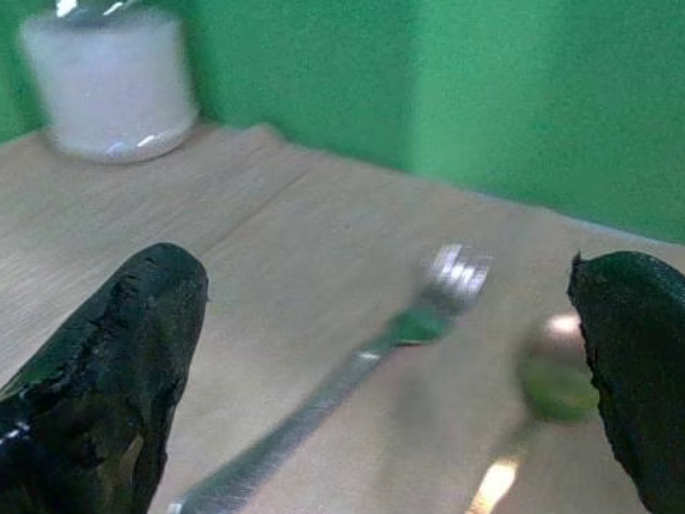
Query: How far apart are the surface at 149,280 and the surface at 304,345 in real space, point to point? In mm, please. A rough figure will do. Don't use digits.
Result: One hundred ninety-three millimetres
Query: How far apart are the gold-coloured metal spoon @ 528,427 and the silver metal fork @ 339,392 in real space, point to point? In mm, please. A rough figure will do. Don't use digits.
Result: Seventy-nine millimetres
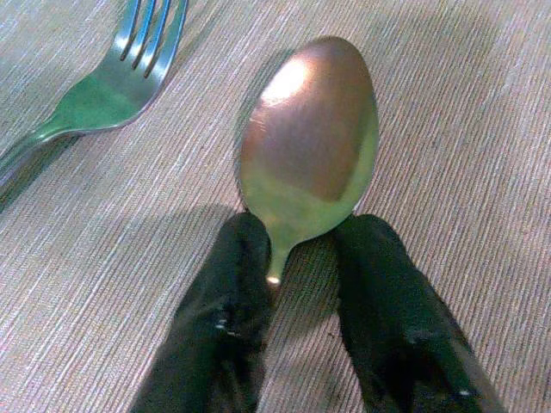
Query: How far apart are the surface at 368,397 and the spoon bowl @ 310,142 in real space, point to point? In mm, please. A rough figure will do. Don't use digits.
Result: Sixty-eight millimetres
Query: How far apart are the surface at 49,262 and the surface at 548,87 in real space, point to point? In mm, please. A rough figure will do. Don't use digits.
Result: One hundred sixty-four millimetres
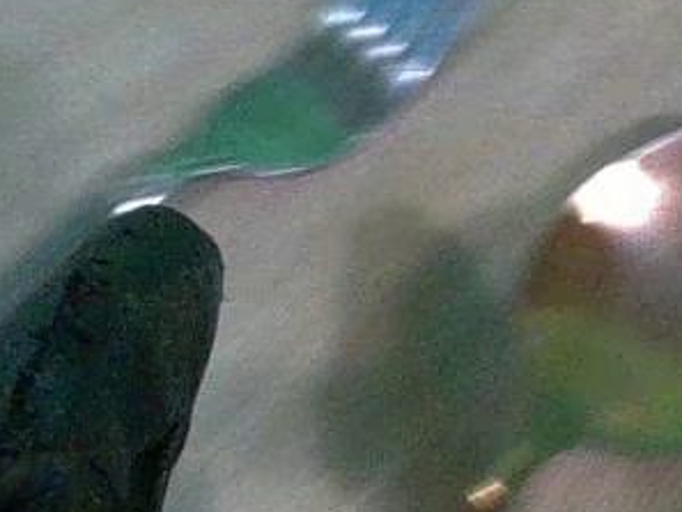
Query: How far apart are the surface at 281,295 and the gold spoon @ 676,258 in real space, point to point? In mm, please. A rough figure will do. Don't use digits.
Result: Fifty-nine millimetres
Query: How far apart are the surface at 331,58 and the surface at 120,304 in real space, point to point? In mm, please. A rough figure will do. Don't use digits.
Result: Ninety-four millimetres
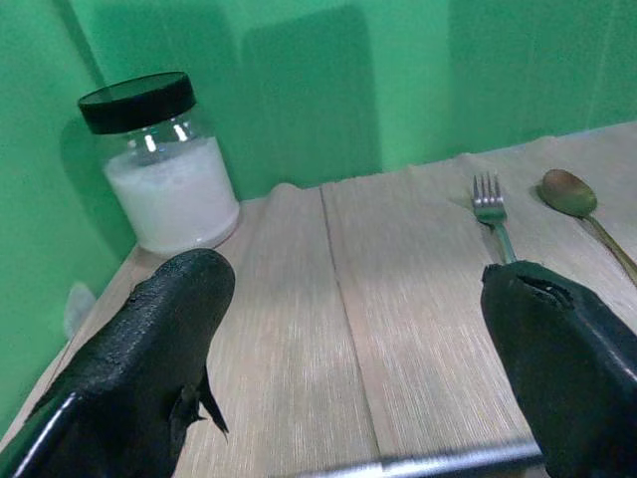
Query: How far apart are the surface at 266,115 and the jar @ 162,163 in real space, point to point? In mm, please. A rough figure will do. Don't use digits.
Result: One hundred thirty-one millimetres
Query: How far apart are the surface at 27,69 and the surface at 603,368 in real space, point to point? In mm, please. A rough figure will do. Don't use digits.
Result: Four hundred thirty-eight millimetres
